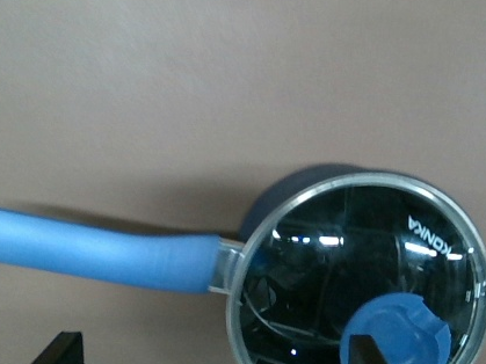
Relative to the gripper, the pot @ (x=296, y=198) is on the right.
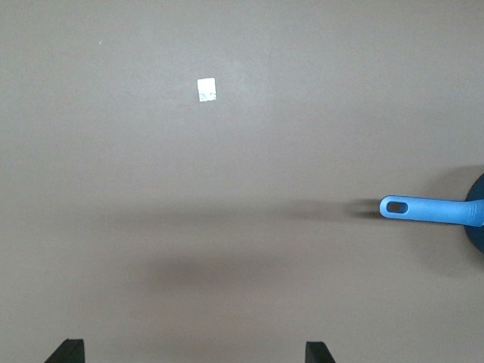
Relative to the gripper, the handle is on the right.
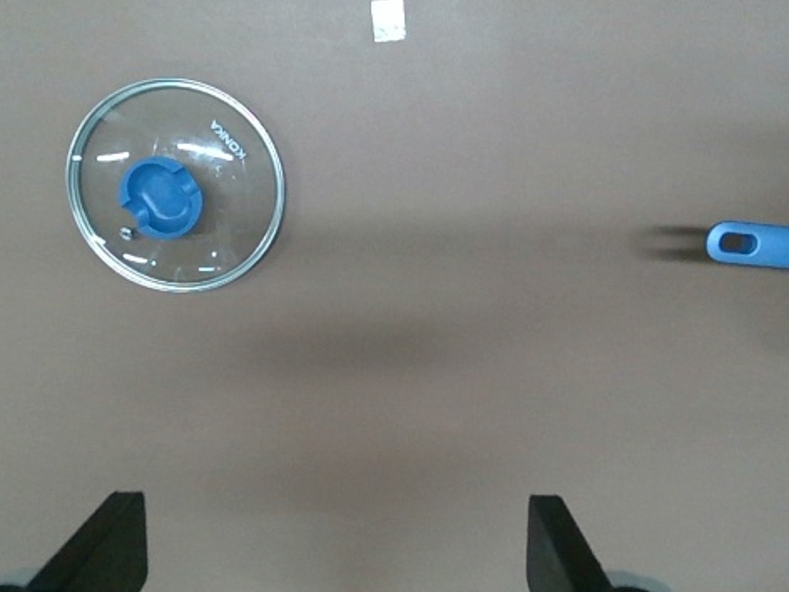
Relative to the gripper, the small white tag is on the right.
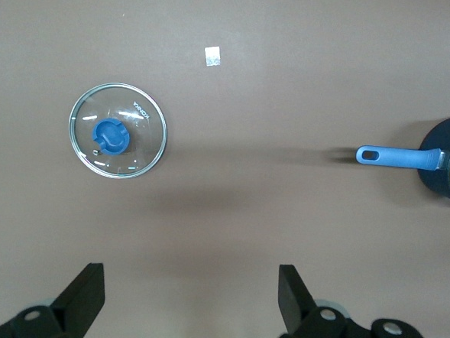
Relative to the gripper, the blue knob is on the left.
